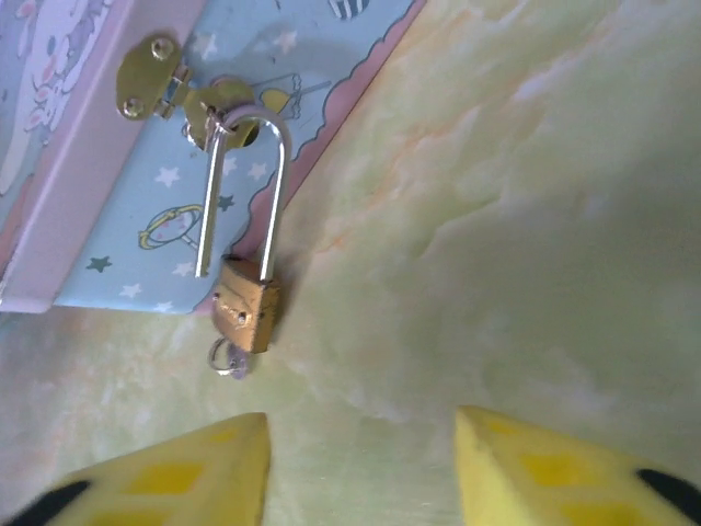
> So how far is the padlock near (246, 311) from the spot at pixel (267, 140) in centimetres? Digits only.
5.8
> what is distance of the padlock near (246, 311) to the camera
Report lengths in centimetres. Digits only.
14.7
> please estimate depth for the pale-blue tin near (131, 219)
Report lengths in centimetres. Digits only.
12.9
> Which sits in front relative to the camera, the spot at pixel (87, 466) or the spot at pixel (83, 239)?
spot at pixel (83, 239)
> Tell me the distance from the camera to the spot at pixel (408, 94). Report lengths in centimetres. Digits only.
13.6
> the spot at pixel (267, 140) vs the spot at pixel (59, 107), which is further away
spot at pixel (267, 140)
